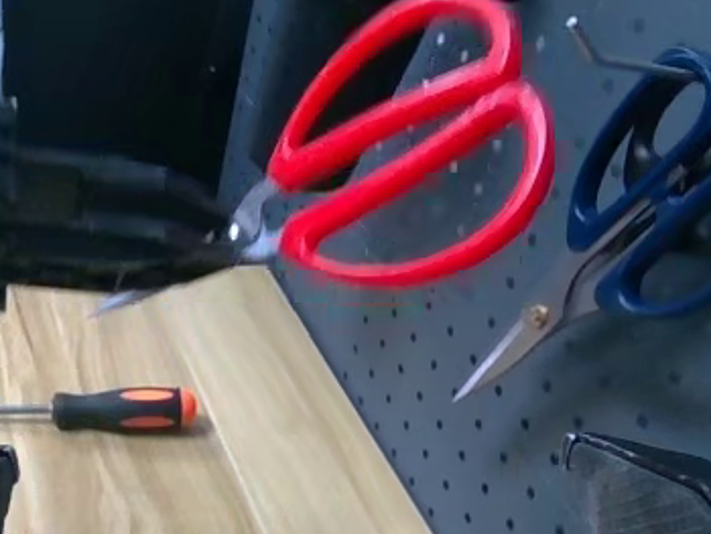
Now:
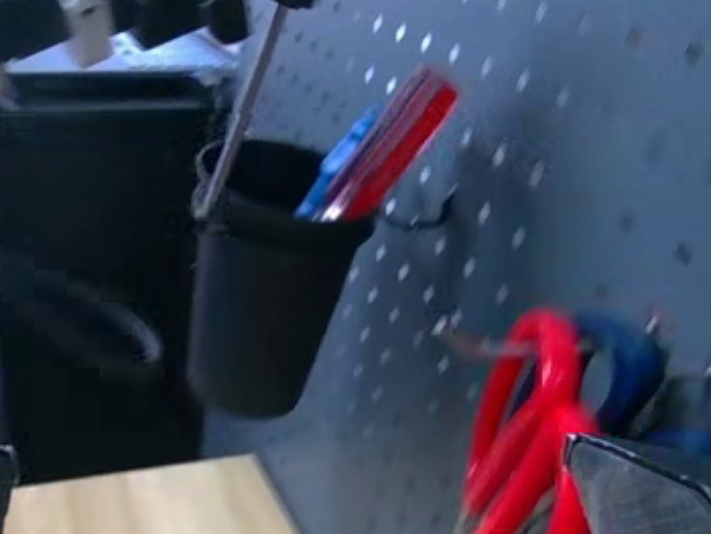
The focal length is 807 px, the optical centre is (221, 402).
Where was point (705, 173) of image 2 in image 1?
out of view
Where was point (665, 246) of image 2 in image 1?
out of view
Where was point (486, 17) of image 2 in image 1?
out of view
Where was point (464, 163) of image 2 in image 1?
out of view
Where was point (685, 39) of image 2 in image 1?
out of view
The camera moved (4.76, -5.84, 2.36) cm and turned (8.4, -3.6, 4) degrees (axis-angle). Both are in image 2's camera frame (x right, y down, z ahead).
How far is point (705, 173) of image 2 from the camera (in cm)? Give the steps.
Same point in image 1: out of view, so can't triangulate
Depth ~ 22.0 cm
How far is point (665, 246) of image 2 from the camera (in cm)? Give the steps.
Same point in image 1: out of view, so can't triangulate
Depth ~ 23.5 cm
